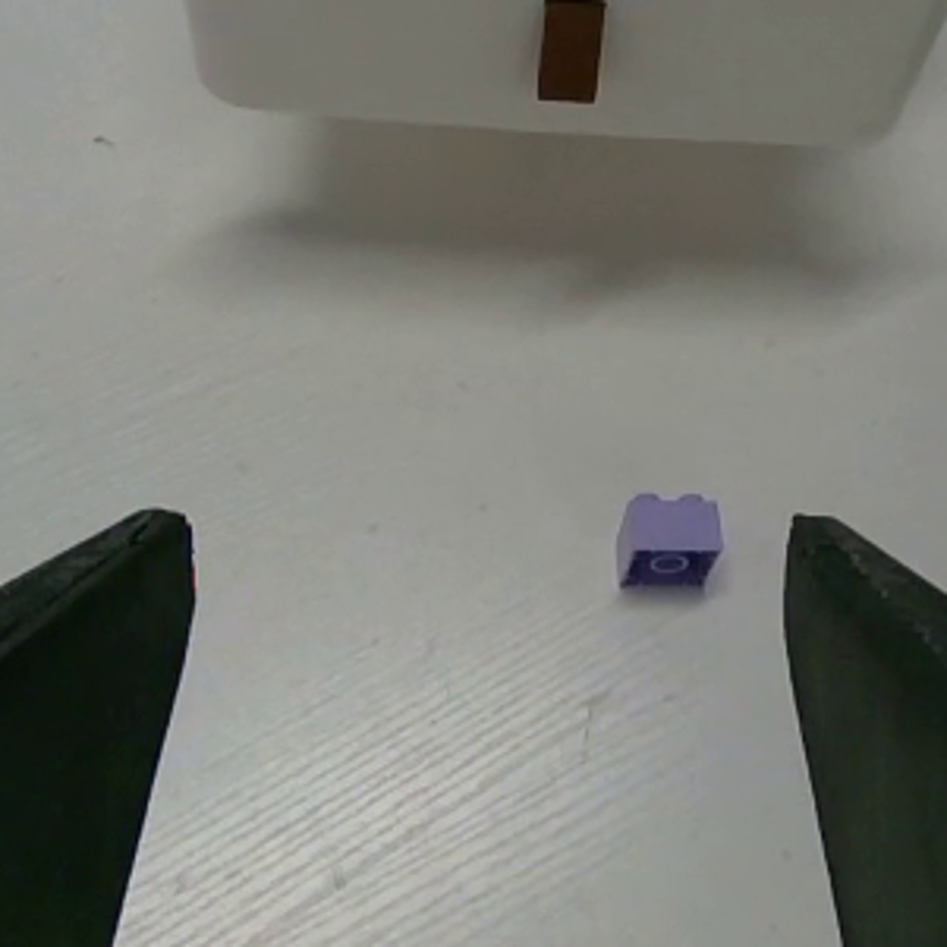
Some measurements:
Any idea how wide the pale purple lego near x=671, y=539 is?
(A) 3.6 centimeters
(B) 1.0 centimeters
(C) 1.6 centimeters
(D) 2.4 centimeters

A

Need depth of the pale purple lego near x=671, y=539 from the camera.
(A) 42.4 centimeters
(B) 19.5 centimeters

A

